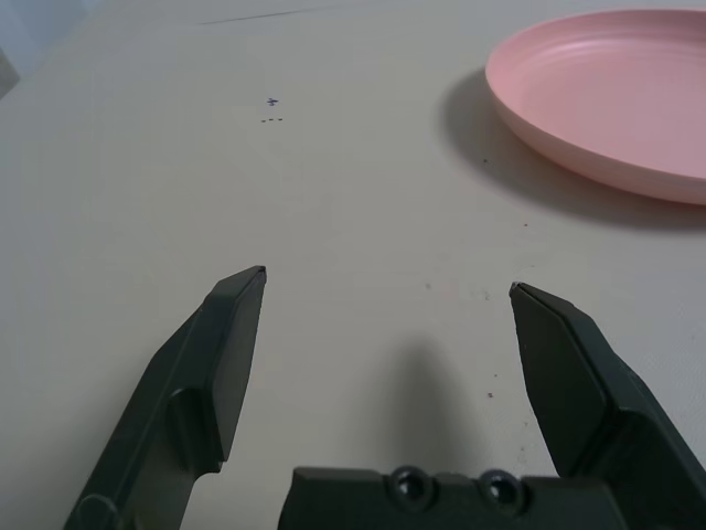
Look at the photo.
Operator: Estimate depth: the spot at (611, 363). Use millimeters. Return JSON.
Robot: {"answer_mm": 86}
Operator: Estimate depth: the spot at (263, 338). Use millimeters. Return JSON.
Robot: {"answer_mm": 184}
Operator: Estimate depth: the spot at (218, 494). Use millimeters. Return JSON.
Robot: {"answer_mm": 145}
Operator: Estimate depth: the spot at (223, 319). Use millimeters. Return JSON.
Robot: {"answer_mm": 93}
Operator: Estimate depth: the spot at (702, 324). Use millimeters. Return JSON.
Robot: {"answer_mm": 170}
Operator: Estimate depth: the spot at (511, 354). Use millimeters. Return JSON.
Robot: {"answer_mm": 168}
